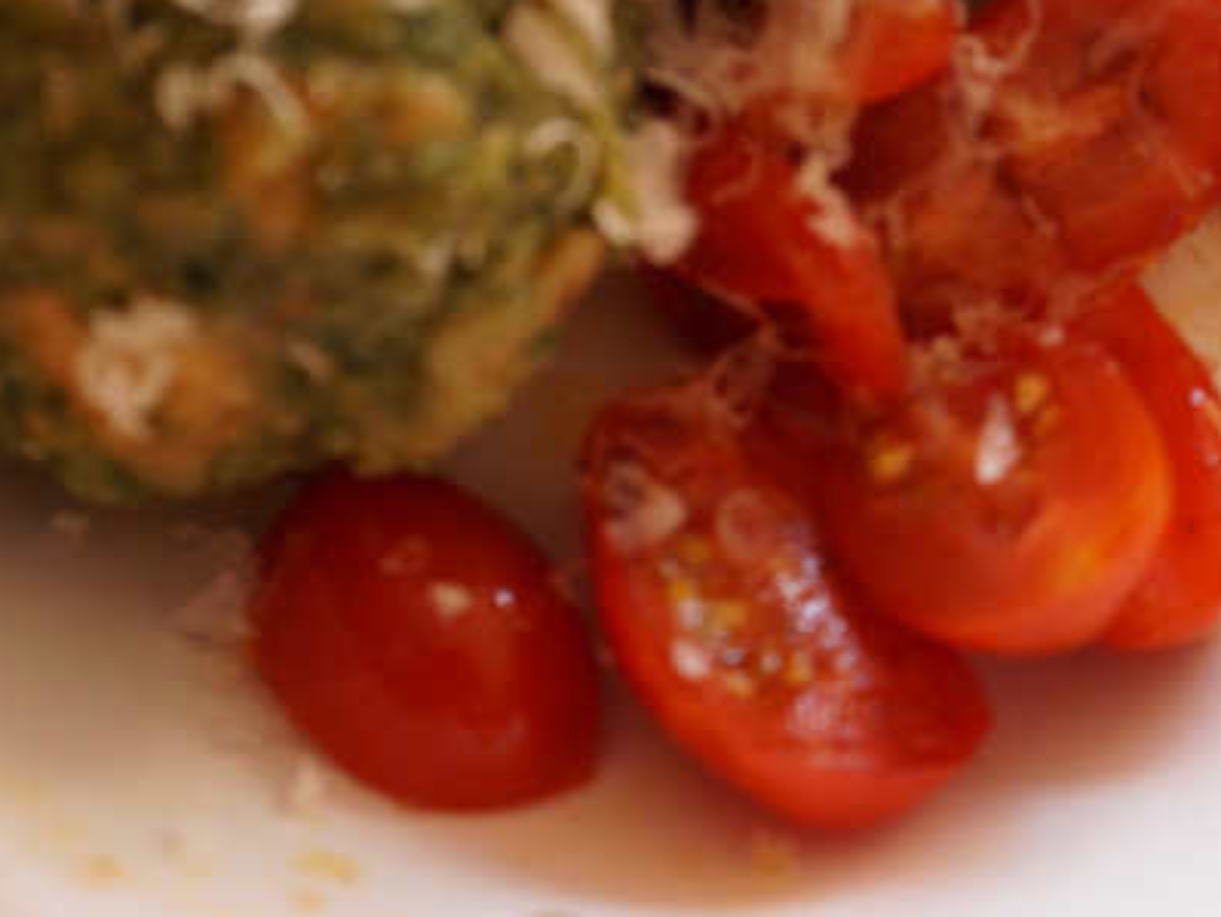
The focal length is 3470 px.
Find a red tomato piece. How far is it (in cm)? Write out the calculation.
Pixel: (759, 621)
Edge pixels: (596, 421), (909, 808)
Size in pixels = √((909 − 596)² + (808 − 421)²) = 498 px
Actual size ≈ 3.0 cm
Distance = focal length × actual size ÷ size in pixels = 3470 × 3.0 ÷ 498 = 20.9 cm
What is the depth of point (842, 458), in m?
0.217
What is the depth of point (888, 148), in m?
0.224
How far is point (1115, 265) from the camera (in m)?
0.228
